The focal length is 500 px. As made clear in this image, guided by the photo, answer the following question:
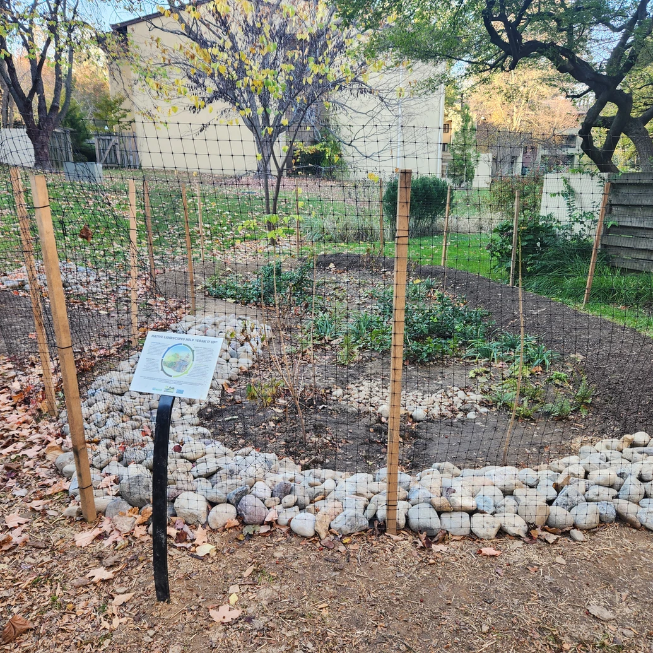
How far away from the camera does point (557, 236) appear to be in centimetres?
885

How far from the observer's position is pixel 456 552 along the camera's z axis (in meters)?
2.79

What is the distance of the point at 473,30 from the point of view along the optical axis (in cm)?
987

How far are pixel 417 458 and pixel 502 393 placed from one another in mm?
1368

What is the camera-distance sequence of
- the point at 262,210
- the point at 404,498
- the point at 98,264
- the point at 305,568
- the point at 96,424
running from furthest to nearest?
the point at 262,210
the point at 98,264
the point at 96,424
the point at 404,498
the point at 305,568

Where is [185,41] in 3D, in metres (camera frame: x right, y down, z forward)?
(-4.32, -8.74, 15.32)

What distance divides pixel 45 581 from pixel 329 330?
14.2 feet

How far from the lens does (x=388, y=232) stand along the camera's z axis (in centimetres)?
1148

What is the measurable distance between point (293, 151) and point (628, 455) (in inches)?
416

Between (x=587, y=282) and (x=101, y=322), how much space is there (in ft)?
23.1

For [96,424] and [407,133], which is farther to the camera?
[407,133]

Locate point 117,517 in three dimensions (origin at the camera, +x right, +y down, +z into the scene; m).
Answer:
(-1.26, 1.15, 3.01)

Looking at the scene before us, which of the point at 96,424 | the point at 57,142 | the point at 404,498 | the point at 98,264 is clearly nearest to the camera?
the point at 404,498

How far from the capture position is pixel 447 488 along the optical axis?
322 centimetres

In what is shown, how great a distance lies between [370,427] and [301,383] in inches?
39.8

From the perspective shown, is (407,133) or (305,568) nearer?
(305,568)

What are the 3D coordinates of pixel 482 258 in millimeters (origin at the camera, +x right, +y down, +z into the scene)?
(3244, -1400, 10344)

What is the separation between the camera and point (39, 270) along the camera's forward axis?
7.91m

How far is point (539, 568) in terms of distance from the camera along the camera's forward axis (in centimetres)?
267

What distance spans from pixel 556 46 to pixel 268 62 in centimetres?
588

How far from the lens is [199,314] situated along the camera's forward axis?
7312mm

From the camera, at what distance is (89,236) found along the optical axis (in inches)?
248

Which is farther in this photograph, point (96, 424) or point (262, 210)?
point (262, 210)
